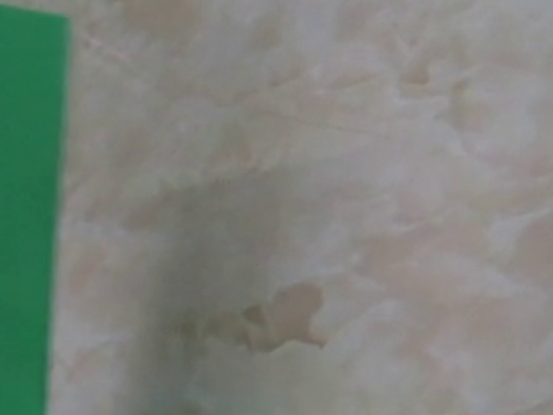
Question: depth from camera for the spot at <416, 134>
Give it in inches. Use a full sentence.
Answer: The spot at <416, 134> sits 11.8 inches from the camera.

Question: Is the spot at <400, 215> or the spot at <97, 219> the nearer one? Use a full sentence.
Answer: Comparing the spot at <400, 215> and the spot at <97, 219>, the smaller distance from the camera belongs to the spot at <400, 215>.

Question: What's the depth of the spot at <394, 266> in this frame in inches? Use a full sentence.
Answer: The camera sees the spot at <394, 266> at a depth of 11.0 inches.

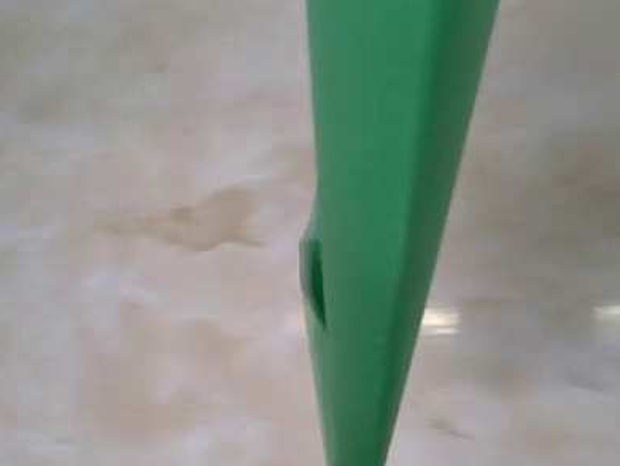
Question: depth from camera for the spot at <81, 430>
Give it in inches. Use a full sentence.
Answer: The spot at <81, 430> sits 11.1 inches from the camera.

Question: Is the spot at <375, 380> or the spot at <193, 403> the nearer one? Use a full sentence.
Answer: Comparing the spot at <375, 380> and the spot at <193, 403>, the smaller distance from the camera belongs to the spot at <375, 380>.

Question: What's the depth of the spot at <193, 283> in this frame in inches? Use a full sentence.
Answer: The camera sees the spot at <193, 283> at a depth of 10.6 inches.

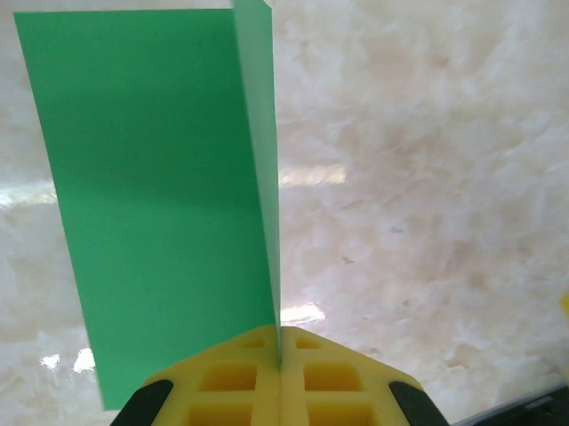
Question: depth from camera for the spot at <59, 226>
Give it in inches. Use a full sentence.
Answer: The spot at <59, 226> sits 8.5 inches from the camera.

Question: Is the spot at <179, 411> or the spot at <545, 141> the nearer one? Use a full sentence.
Answer: Comparing the spot at <179, 411> and the spot at <545, 141>, the smaller distance from the camera belongs to the spot at <179, 411>.

Question: What's the depth of the spot at <172, 55> in this frame in inches? Use a full sentence.
Answer: The camera sees the spot at <172, 55> at a depth of 5.1 inches.

